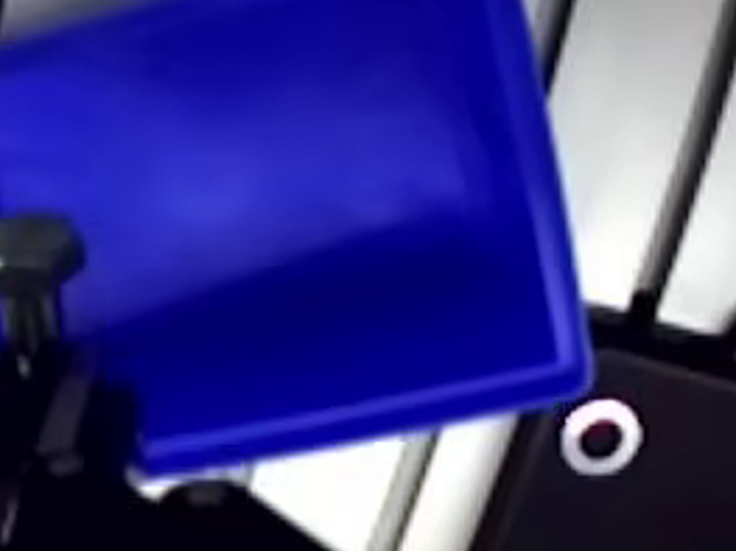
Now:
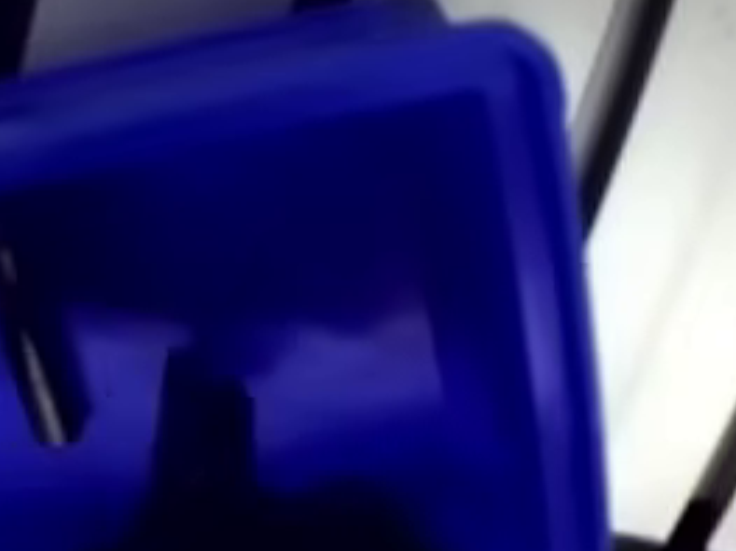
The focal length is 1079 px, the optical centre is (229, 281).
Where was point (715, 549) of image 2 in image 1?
[663, 317]
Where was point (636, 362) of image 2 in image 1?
[590, 176]
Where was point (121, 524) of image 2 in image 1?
[251, 310]
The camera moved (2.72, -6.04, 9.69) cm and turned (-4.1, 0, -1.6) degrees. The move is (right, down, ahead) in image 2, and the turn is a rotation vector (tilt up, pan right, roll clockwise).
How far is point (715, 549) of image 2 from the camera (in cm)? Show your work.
Same point in image 1: (663, 317)
Lens distortion: too large to triangulate
Estimated depth ≈ 19.3 cm
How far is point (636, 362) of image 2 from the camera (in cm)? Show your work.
Same point in image 1: (590, 176)
Lens distortion: too large to triangulate
Estimated depth ≈ 18.2 cm
